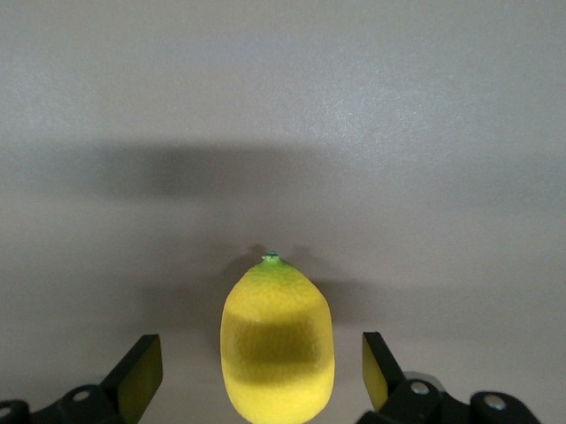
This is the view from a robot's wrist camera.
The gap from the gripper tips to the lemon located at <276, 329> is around 1 centimetre.
